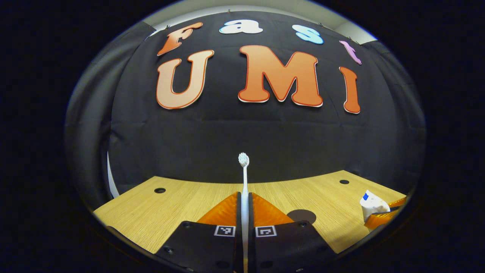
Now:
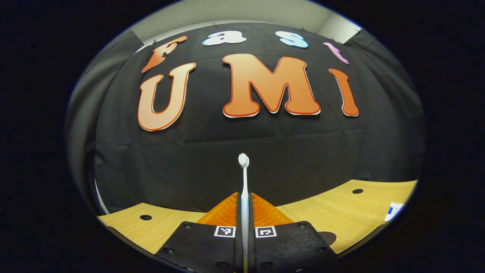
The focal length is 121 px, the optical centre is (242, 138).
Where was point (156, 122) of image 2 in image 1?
[175, 101]
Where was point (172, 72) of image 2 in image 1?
[191, 57]
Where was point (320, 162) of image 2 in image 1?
[315, 148]
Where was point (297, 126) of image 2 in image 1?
[299, 115]
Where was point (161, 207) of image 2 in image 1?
[174, 179]
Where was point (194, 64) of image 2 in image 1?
[212, 51]
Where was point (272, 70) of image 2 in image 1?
[284, 64]
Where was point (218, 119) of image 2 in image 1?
[233, 102]
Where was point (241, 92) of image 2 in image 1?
[255, 81]
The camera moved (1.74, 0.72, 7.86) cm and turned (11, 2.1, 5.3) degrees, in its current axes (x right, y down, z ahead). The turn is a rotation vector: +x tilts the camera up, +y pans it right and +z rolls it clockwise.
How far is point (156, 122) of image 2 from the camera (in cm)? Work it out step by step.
Same point in image 1: (175, 101)
Lens distortion: too large to triangulate
Estimated depth ≈ 37.2 cm
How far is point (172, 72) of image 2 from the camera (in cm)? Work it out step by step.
Same point in image 1: (191, 57)
Lens distortion: too large to triangulate
Estimated depth ≈ 38.5 cm
